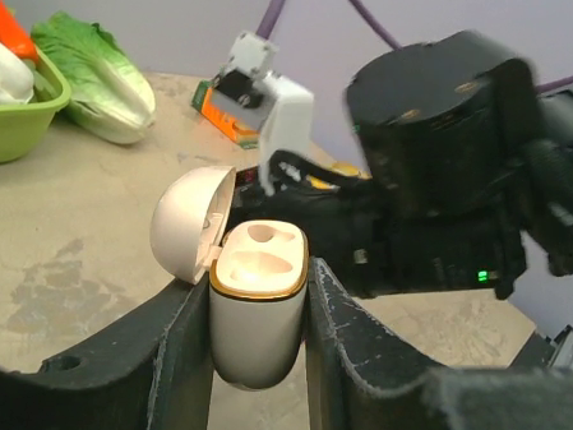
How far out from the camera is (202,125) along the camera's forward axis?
2.501ft

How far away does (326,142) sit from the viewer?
0.952 metres

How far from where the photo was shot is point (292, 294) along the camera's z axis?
108 mm

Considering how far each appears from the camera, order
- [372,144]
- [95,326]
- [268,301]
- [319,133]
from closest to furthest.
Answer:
1. [268,301]
2. [372,144]
3. [95,326]
4. [319,133]

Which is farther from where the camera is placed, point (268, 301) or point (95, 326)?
point (95, 326)

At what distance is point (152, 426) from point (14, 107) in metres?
0.440

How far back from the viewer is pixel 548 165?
0.664 feet

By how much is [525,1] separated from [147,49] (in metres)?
0.594

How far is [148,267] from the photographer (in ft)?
1.525

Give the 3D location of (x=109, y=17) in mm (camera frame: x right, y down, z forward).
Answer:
(-267, -297, 729)

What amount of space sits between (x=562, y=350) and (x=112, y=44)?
0.718 meters

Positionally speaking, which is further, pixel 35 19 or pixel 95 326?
pixel 35 19

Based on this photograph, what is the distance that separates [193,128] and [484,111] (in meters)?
0.611

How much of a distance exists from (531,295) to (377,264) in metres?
0.639

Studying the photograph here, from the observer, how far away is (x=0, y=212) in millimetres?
435

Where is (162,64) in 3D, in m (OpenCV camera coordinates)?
(-0.217, -0.264, 0.856)

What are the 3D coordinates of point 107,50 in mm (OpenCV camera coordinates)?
(-220, -202, 599)

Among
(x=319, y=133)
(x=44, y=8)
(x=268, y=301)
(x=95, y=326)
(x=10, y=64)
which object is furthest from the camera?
(x=319, y=133)

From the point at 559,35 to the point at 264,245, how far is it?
28.97 inches

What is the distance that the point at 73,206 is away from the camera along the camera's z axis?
486 mm

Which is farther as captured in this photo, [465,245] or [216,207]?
[465,245]

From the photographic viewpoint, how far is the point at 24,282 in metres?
0.390

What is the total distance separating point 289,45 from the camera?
0.986 meters
